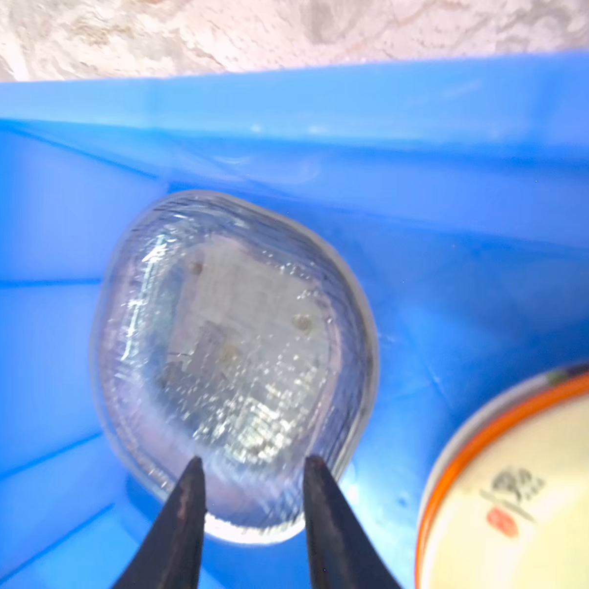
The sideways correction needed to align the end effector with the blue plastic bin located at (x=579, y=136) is 4 centimetres to the right.
